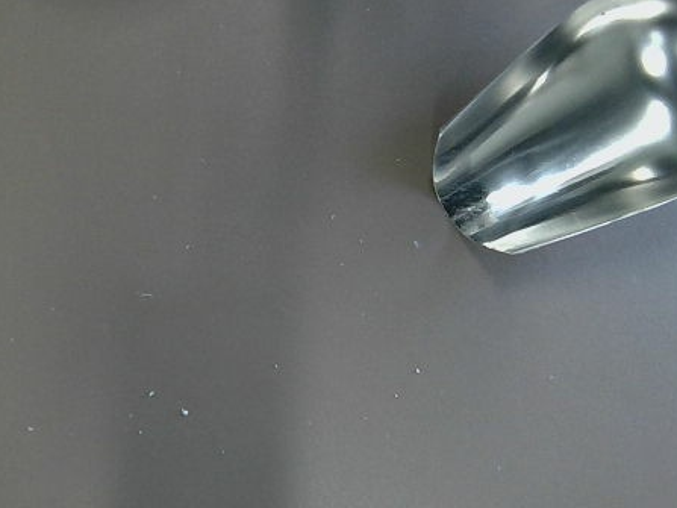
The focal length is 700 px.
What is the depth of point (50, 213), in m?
0.356
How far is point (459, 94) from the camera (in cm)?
34.6
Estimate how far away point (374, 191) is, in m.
0.347
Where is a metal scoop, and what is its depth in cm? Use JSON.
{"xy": [636, 102], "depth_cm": 30.9}
